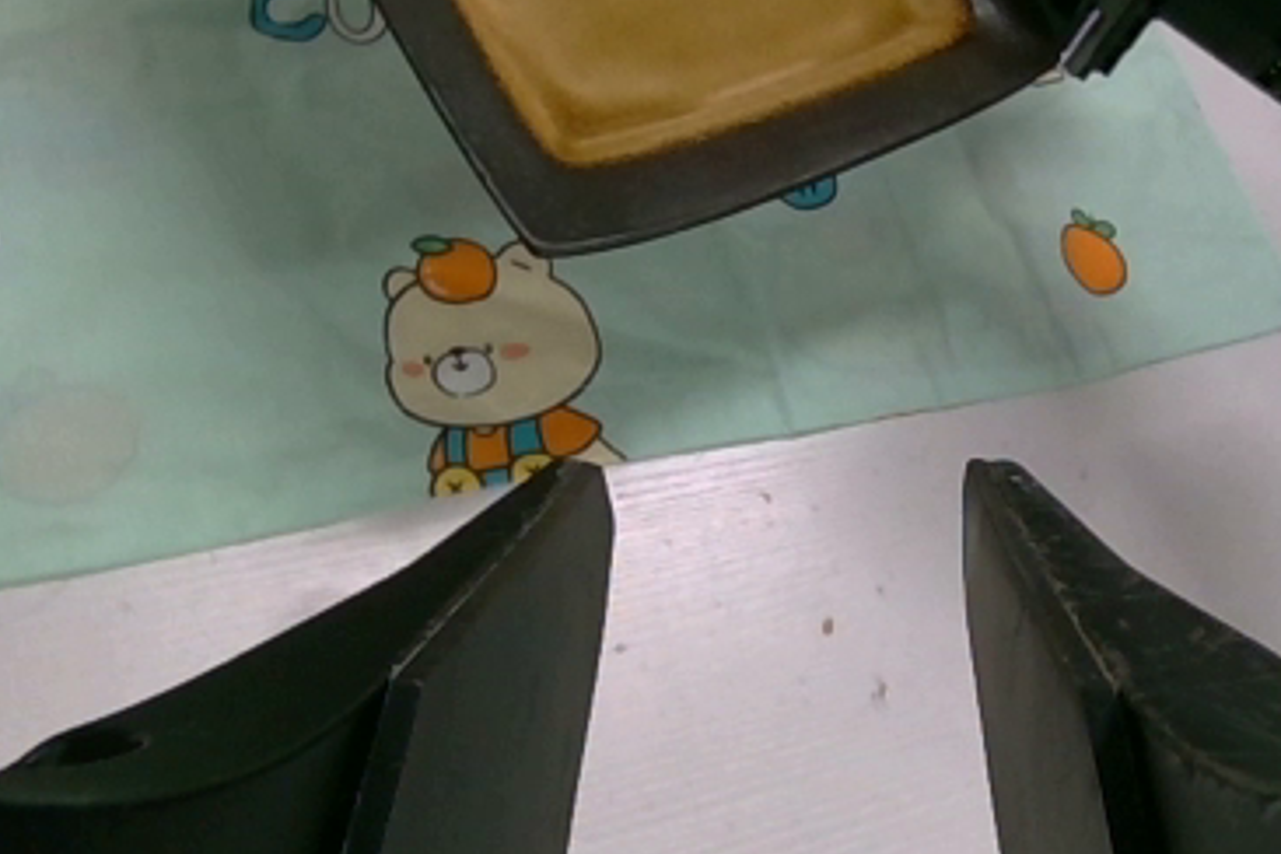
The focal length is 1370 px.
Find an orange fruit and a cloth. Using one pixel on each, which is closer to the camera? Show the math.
Orange fruit: at (1090, 243), depth ≈ 57.1 cm
Cloth: at (110, 253), depth ≈ 38.9 cm
Compare the depths: 38.9 < 57.1
Closer: cloth
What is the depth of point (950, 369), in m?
0.508
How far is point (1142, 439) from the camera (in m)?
0.538
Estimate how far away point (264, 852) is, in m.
0.061
